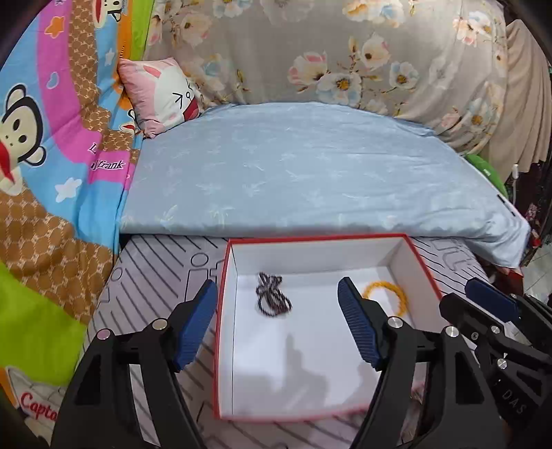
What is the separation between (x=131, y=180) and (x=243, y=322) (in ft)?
1.26

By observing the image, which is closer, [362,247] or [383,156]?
[362,247]

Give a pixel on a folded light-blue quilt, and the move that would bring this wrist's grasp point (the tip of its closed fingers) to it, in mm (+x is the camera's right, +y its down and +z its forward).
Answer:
(304, 172), offset (57, -138, 283)

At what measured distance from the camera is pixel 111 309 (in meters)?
0.20

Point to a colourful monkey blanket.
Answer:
(51, 155)

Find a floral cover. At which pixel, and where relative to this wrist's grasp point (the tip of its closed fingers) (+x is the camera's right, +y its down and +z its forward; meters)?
[345,52], offset (0.304, -0.788, 0.535)

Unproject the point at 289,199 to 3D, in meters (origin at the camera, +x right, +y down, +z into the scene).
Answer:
(0.022, -0.040, 0.342)

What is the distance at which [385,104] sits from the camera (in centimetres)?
84.5

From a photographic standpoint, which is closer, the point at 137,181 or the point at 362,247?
the point at 362,247

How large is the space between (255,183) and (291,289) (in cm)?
20.2

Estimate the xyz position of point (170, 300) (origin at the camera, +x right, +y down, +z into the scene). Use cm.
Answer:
(-13.3, 9.6, 23.2)

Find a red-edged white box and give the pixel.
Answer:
[227, 310]

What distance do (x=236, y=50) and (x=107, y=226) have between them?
2.817 feet

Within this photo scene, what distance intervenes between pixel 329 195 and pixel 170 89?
718mm

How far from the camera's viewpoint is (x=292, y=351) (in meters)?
0.19

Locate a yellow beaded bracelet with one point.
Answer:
(387,290)

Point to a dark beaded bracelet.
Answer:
[273,295]

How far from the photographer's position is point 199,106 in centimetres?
83.2

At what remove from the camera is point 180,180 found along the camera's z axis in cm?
37.9

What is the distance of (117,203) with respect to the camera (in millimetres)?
305

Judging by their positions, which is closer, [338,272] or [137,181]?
[338,272]

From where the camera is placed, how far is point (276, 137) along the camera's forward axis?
0.57 meters

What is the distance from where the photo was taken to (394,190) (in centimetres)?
38.6
